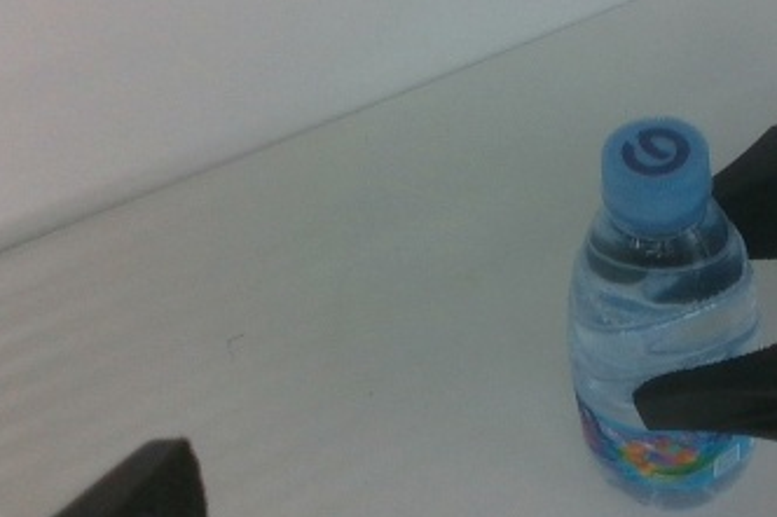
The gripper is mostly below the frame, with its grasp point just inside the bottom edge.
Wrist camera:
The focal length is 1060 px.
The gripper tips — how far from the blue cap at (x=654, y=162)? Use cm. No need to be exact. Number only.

19

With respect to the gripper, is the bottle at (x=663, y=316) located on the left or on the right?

right

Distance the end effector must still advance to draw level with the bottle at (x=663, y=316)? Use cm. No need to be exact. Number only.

19

